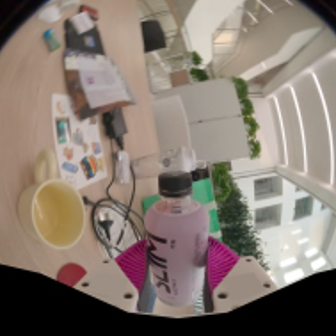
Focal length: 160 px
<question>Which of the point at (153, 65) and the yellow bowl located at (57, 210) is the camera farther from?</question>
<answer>point at (153, 65)</answer>
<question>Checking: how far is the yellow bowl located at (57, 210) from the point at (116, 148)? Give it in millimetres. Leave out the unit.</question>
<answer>302</answer>
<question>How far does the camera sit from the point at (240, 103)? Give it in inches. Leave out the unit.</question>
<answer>101</answer>
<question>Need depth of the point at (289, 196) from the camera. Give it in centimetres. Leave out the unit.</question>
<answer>431</answer>
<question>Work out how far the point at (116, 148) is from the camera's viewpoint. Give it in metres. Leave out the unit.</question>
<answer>0.47</answer>
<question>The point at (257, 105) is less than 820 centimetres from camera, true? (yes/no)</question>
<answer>yes</answer>
